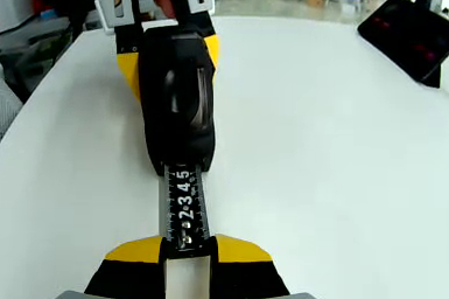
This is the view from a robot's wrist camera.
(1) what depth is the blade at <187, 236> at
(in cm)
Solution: The range from the camera to the blade at <187, 236> is 11.6 centimetres.
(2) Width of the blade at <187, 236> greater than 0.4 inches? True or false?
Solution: True.
